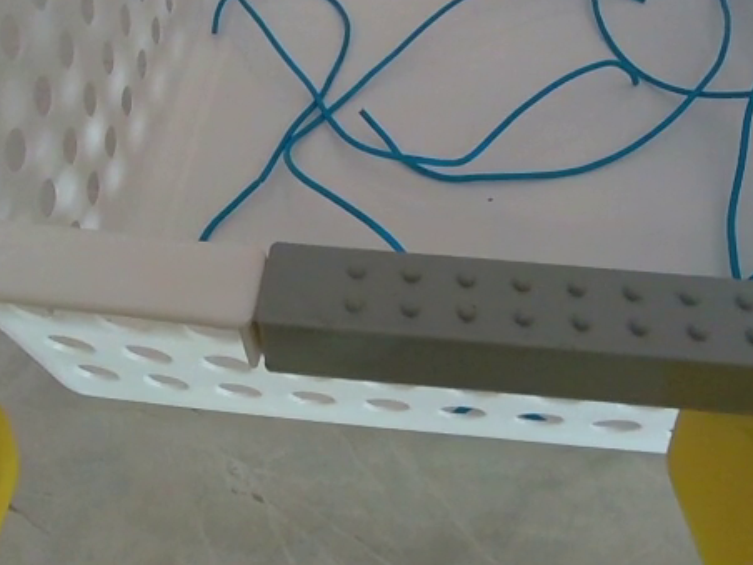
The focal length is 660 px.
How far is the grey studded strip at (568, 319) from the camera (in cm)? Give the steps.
Actual span ~ 1.5 cm
Endpoints: (563, 397), (573, 268)
Span in the image = sqrt((573 - 563)**2 + (397 - 268)**2) = 129 px
Depth = focal length * actual span / span in the image = 660 * 1.5 / 129 = 7.7 cm
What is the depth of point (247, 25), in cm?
22.5
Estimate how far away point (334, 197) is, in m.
0.18
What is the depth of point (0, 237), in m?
0.08
